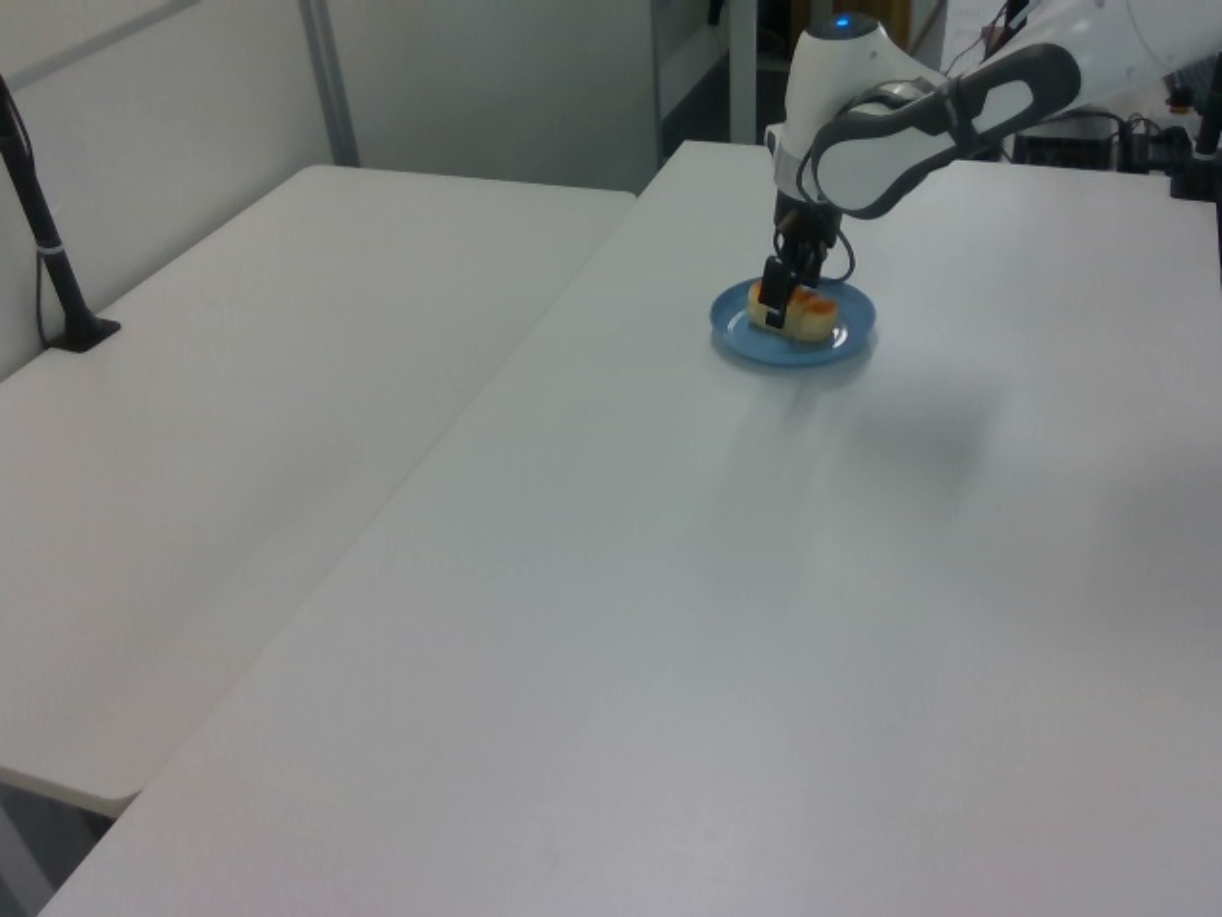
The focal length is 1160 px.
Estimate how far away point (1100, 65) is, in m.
0.94
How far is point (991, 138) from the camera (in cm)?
100.0
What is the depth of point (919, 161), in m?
1.04
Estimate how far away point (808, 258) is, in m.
1.30
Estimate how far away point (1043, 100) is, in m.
0.96
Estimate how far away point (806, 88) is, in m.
1.15
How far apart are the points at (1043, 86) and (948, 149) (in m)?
0.10
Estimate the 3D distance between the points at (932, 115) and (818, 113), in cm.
16.7
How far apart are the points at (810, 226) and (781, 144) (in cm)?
9.5
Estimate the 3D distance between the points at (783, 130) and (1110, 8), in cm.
35.9
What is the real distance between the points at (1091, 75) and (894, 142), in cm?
16.8
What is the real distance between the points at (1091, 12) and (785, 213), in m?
0.39
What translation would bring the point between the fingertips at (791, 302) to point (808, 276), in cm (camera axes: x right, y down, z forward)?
2.3, -3.4, 1.7
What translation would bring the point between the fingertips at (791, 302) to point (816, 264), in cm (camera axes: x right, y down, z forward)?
3.0, -4.5, 0.1
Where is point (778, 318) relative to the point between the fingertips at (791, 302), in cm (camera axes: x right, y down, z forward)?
-2.3, 2.4, -5.0
